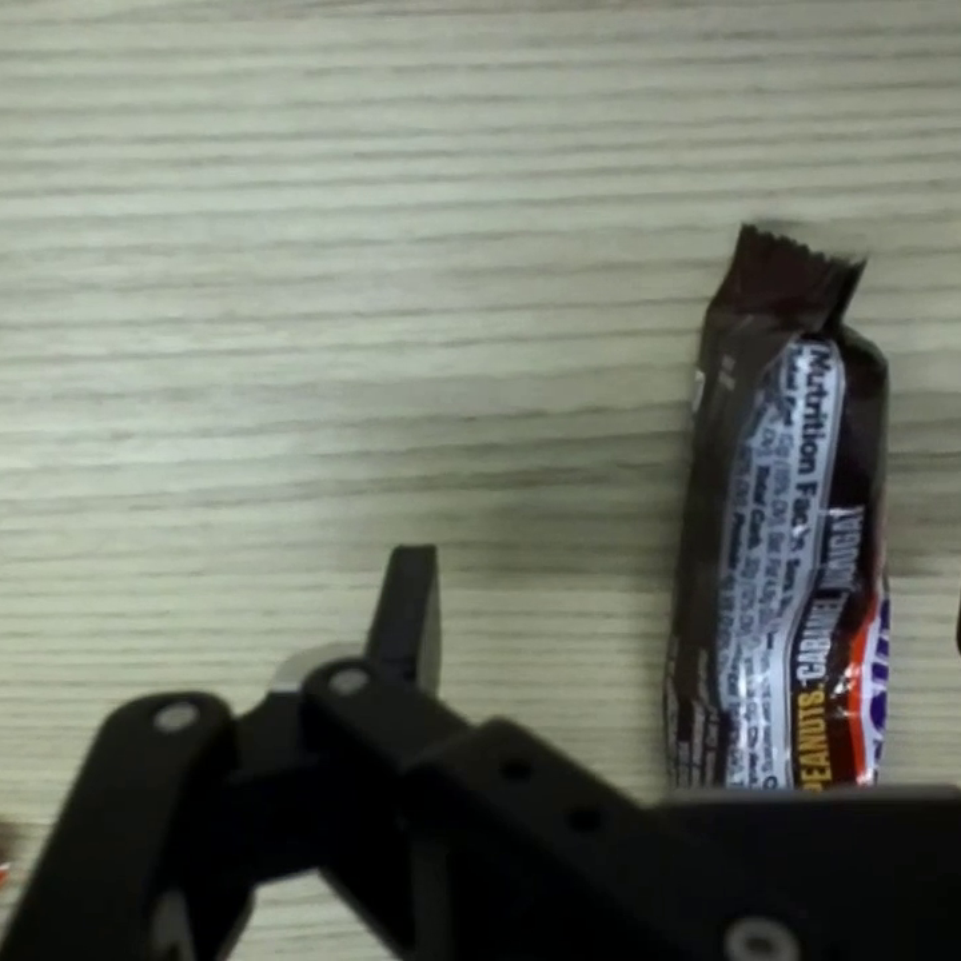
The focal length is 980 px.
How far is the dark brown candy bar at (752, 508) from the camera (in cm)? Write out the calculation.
Physical span ~ 3.2 cm
Endpoints: (682, 506), (882, 512)
Apparent span = sqrt((882 - 682)**2 + (512 - 506)**2) = 200 px
Depth = focal length * physical span / apparent span = 980 * 3.2 / 200 = 15.7 cm
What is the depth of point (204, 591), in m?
0.19
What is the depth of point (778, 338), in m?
0.15
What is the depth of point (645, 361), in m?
0.17
